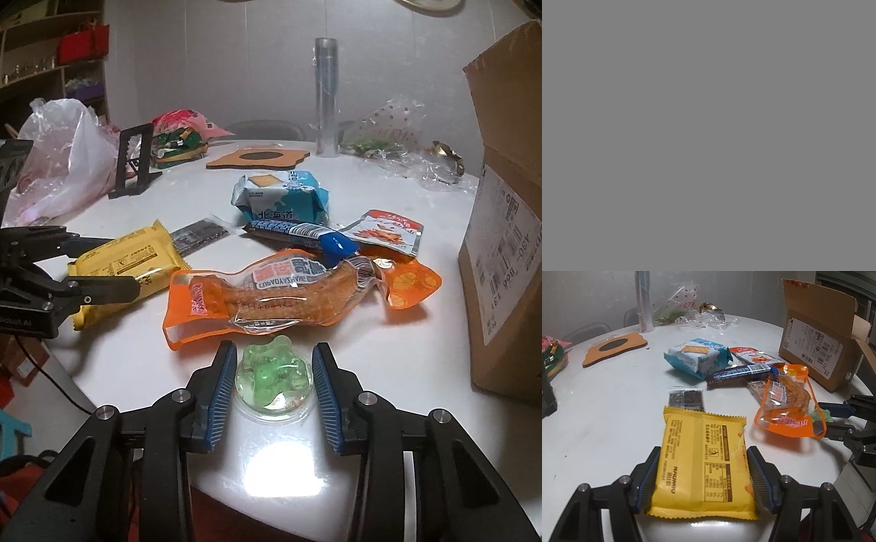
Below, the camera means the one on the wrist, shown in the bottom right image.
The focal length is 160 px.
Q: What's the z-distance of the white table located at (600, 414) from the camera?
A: Approx. 167 mm.
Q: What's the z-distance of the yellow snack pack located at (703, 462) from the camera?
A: Approx. 103 mm.
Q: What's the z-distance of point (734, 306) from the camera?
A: Approx. 1132 mm.
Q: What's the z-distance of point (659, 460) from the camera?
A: Approx. 99 mm.
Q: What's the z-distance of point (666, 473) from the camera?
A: Approx. 91 mm.
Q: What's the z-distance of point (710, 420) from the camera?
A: Approx. 134 mm.
